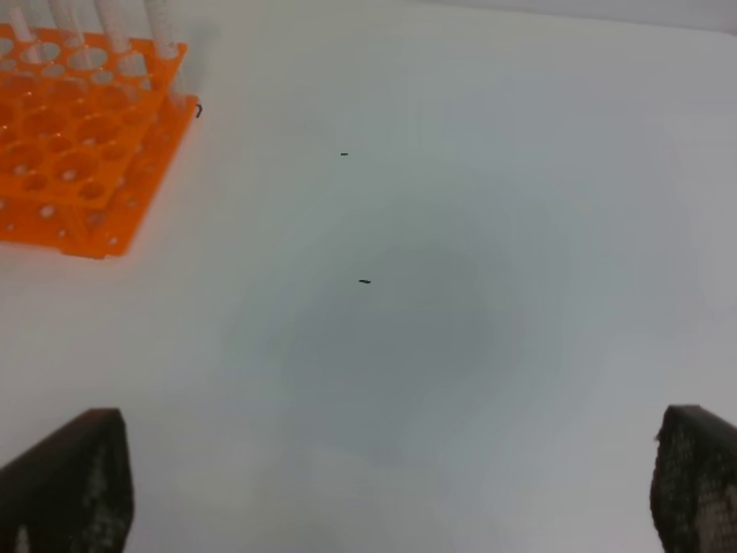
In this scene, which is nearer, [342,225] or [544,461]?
[544,461]

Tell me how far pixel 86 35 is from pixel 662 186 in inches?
16.87

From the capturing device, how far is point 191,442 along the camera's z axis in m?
0.39

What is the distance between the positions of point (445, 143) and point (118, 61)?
0.24 m

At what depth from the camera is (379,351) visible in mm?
427

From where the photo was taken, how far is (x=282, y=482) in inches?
14.79

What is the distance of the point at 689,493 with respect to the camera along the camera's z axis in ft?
0.36

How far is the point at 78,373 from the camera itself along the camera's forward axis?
0.42 meters

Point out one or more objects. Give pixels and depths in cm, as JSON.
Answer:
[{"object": "bare white table", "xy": [461, 289], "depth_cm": 45.8}, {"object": "rack", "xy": [82, 161], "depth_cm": 46.5}]

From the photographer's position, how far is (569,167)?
1.748 feet

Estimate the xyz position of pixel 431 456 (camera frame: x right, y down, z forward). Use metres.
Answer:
(0.033, 0.098, 0.386)

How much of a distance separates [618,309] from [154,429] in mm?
292

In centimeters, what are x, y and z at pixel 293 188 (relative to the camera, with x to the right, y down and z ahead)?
(-5.7, -6.6, 51.4)

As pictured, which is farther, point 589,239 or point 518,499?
point 589,239

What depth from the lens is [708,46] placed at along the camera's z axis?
636mm

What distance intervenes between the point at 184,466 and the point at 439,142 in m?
0.31

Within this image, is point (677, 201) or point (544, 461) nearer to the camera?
point (544, 461)

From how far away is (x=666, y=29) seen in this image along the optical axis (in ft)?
2.14
